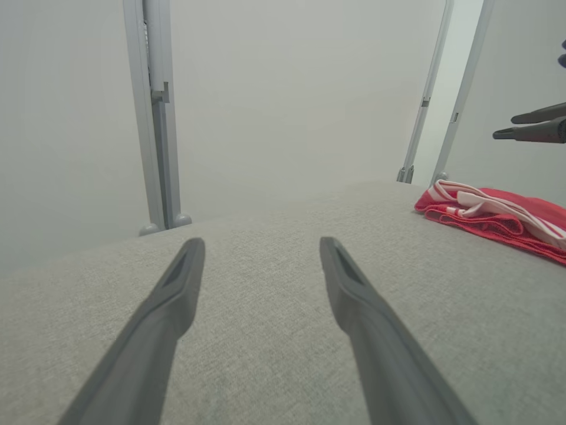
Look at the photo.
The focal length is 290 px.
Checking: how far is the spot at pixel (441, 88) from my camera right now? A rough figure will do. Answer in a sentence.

Measured from the camera, the spot at pixel (441, 88) is 43 inches away.

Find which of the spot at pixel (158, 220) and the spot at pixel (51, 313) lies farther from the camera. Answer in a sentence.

Between the spot at pixel (158, 220) and the spot at pixel (51, 313), the more distant from the lens is the spot at pixel (158, 220).

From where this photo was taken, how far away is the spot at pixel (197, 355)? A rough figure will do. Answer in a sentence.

The camera is separated from the spot at pixel (197, 355) by 6 inches.

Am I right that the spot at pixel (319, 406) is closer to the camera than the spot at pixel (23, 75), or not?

yes

